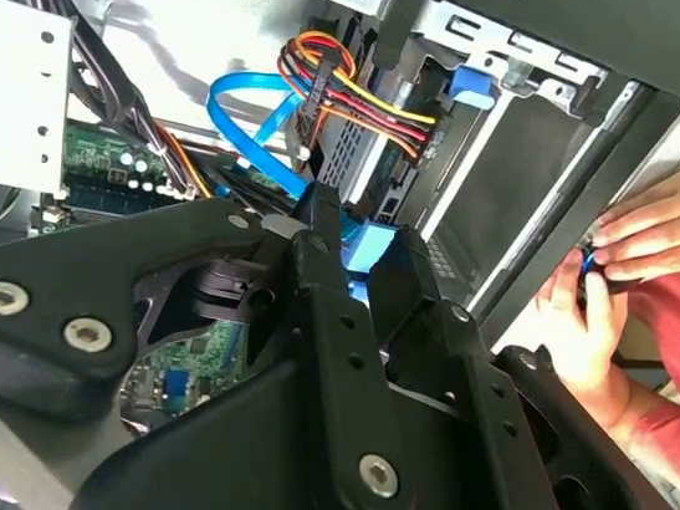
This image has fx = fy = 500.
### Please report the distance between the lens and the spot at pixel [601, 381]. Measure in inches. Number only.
24

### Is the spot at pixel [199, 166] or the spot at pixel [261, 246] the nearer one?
spot at pixel [261, 246]

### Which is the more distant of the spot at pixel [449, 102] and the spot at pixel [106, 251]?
spot at pixel [449, 102]

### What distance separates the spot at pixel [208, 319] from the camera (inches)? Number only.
4

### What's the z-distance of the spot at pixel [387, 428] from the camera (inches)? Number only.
3

